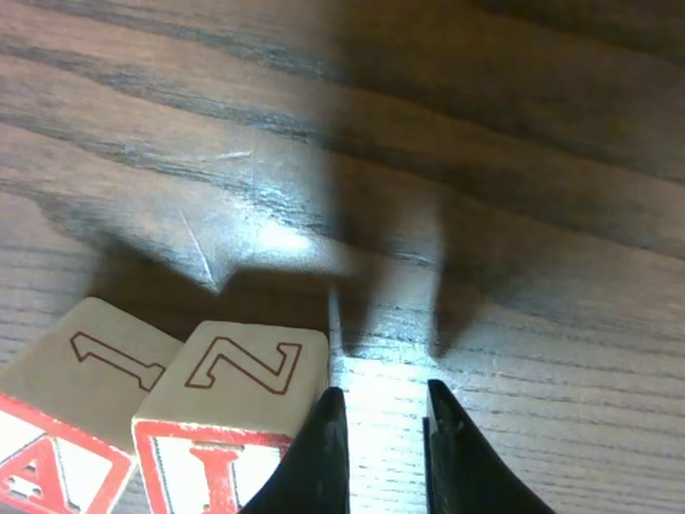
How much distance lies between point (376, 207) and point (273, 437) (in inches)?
1.81

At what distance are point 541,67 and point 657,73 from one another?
19 millimetres

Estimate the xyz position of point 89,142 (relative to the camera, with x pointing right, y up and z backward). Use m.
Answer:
(-0.049, 0.022, -0.092)

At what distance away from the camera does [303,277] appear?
99 mm

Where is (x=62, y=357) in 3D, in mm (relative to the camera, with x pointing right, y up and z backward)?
(-56, -20, -96)

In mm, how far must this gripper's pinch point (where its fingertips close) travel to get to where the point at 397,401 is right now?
17

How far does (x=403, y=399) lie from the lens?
11.0 centimetres

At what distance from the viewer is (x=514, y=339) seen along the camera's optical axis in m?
0.10

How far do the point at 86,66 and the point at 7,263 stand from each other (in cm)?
5.1

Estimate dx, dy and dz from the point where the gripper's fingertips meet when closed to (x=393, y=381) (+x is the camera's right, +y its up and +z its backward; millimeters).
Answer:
(6, 5, -13)

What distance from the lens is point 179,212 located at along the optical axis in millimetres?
96

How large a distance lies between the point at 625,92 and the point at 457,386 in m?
0.07

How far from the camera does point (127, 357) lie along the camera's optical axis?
10.0 centimetres

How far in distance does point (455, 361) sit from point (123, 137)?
0.08m

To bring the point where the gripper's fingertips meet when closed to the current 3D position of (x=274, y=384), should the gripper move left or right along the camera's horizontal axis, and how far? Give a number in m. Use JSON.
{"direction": "left", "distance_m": 0.019}

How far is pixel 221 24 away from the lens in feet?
0.26

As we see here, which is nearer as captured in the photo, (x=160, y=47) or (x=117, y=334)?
(x=160, y=47)

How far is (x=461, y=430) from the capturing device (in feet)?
0.23

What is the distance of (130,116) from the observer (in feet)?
0.29

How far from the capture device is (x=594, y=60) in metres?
0.07

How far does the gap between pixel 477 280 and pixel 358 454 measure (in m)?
0.06

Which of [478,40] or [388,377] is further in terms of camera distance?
[388,377]

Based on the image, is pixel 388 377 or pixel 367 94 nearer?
pixel 367 94

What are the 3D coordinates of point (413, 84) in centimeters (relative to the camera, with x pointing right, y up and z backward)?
(1.2, 3.0, -8.0)

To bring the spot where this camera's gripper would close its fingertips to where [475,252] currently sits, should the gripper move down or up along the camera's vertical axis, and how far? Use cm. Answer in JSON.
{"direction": "up", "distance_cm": 3.5}
